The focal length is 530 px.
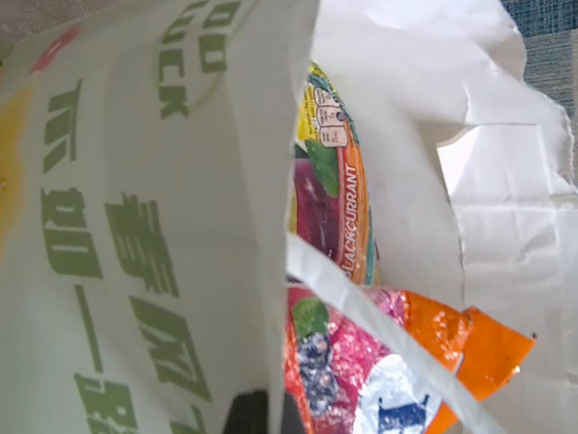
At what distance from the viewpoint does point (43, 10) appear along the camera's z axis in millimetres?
302

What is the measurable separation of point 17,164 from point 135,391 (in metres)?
0.075

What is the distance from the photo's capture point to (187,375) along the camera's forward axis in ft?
0.351

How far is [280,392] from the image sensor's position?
91 mm

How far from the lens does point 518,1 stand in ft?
2.847

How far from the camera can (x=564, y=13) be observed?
0.830 meters

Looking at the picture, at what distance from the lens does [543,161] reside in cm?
29.0

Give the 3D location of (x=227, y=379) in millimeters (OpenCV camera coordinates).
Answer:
(-11, 26, 100)

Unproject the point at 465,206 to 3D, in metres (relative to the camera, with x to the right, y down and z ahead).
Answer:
(0.097, -0.008, 0.304)

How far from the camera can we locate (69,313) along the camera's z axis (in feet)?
0.445

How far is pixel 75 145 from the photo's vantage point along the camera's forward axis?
13.0 cm

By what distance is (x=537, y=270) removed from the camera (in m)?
0.305

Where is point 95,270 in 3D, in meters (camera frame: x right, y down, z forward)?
(-0.045, 0.011, 0.126)

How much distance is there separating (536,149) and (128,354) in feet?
0.804
